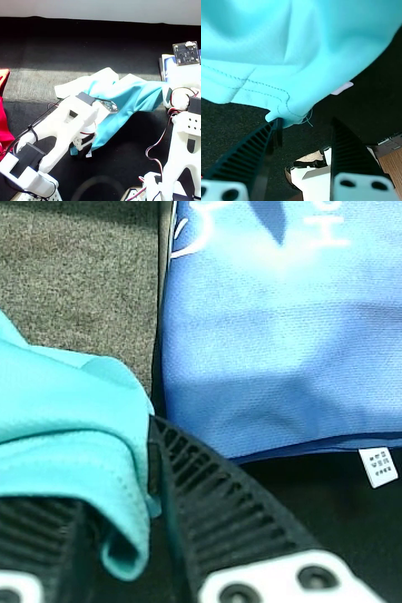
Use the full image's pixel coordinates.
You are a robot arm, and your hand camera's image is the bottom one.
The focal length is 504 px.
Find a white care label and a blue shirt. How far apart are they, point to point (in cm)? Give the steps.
White care label: pixel (379, 467), depth ≈ 24.4 cm
Blue shirt: pixel (340, 292), depth ≈ 22.0 cm
Offset in the image plane ≈ 8.6 cm
Depth offset = 24.4 - 22.0 = 2.4 cm
Straight-line distance = √(offset in the image plane² + depth offset²) = √(8.6² + 2.4²) = 8.9 cm
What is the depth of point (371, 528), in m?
0.27
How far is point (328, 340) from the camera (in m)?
0.22
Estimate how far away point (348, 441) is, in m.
0.22
